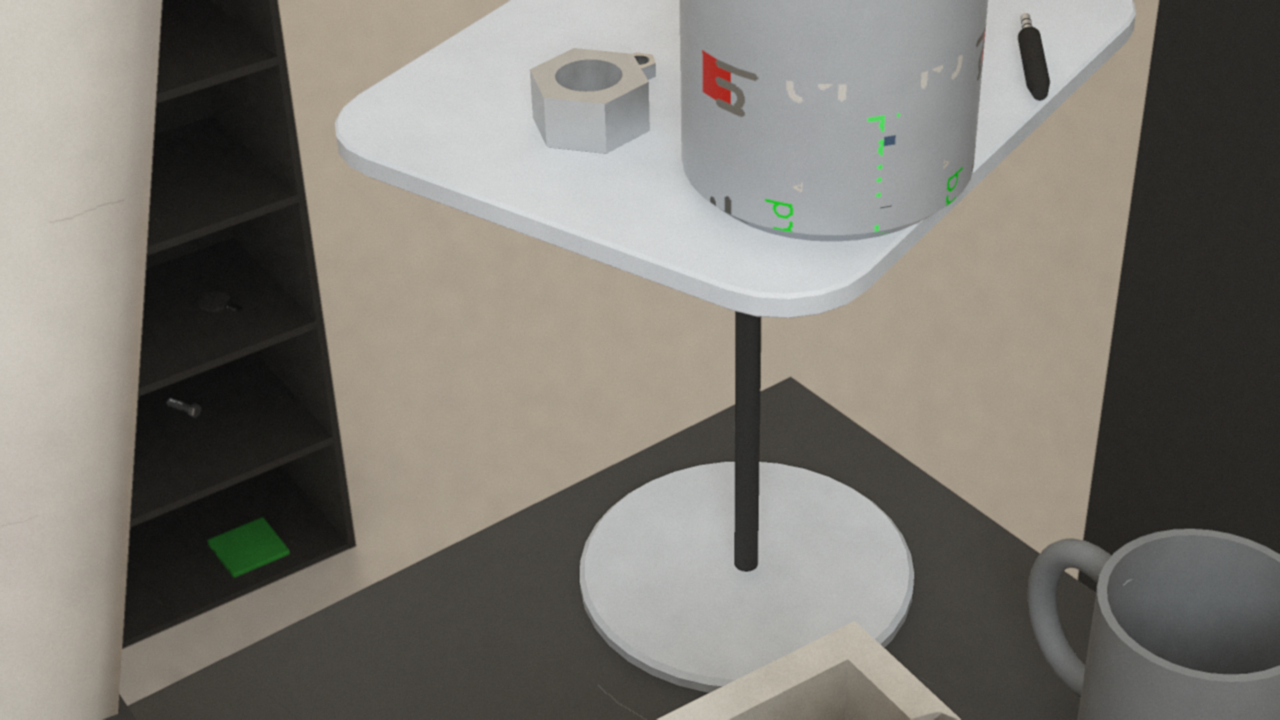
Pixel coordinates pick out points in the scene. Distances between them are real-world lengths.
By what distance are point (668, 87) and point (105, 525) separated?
226mm

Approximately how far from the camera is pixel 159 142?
1.879m

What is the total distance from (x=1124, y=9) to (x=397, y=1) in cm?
248.8

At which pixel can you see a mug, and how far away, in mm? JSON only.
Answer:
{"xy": [1173, 617], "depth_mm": 675}

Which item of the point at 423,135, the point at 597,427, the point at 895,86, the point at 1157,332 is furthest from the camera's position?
the point at 597,427

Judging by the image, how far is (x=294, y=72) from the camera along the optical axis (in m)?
2.880

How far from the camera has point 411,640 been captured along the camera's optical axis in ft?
2.473

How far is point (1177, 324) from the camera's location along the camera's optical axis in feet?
3.319

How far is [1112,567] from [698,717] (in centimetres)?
16.4

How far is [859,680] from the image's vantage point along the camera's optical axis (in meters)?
0.571

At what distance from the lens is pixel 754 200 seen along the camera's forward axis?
21.57 inches

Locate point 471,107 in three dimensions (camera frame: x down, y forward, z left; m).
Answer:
(-0.078, 0.621, 0.052)

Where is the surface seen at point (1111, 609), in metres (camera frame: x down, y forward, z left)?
(0.082, 0.657, -0.154)

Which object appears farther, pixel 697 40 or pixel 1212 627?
pixel 1212 627

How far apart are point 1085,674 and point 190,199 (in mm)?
1290

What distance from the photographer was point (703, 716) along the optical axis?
0.556 m

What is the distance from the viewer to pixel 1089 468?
6.963 ft

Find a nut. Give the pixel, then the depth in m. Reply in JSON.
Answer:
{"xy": [590, 100], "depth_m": 0.588}

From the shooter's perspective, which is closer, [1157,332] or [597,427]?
[1157,332]
